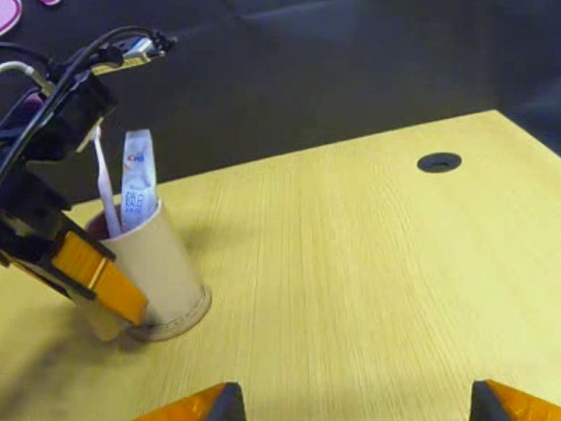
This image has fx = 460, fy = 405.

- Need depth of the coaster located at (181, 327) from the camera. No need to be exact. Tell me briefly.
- Close to 378 millimeters.
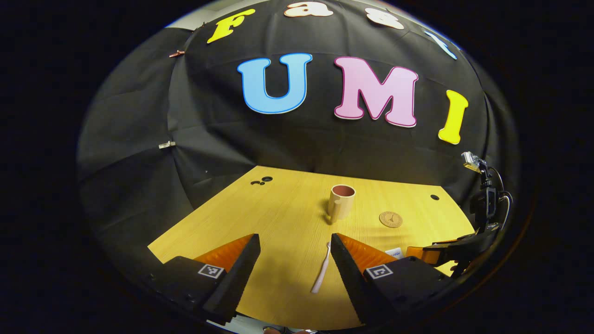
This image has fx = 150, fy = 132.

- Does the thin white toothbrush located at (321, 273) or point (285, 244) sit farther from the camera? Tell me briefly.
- I think point (285, 244).
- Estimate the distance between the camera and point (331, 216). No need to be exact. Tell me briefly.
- It's 410 millimeters away.
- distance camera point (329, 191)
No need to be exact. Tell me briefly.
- It's 611 millimeters away.
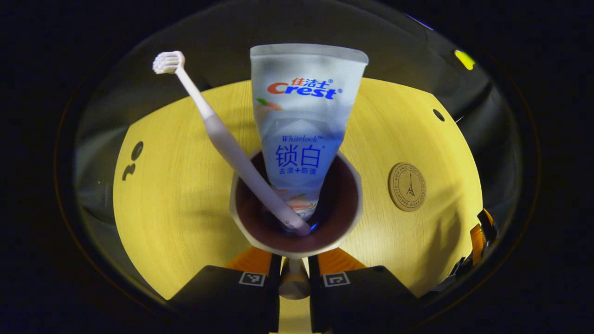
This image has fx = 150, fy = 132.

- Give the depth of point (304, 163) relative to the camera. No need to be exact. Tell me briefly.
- I'd estimate 69 millimeters.
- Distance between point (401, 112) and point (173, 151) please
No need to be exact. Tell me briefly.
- Around 469 millimeters, point to point.
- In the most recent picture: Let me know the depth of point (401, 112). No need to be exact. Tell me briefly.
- It's about 250 millimeters away.
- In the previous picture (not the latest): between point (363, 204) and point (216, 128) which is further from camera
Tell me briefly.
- Looks like point (216, 128).
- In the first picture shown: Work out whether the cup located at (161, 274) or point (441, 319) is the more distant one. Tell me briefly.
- I think the cup located at (161, 274).
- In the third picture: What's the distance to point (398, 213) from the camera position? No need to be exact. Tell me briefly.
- The depth is 181 millimeters.
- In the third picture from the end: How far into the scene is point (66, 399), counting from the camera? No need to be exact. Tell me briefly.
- It's roughly 329 millimeters from the lens.
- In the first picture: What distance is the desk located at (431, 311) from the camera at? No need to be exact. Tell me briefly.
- I'd estimate 317 millimeters.
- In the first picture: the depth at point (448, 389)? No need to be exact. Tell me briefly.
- I'd estimate 251 millimeters.
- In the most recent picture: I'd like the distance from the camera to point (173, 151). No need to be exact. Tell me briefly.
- Estimated at 192 millimeters.
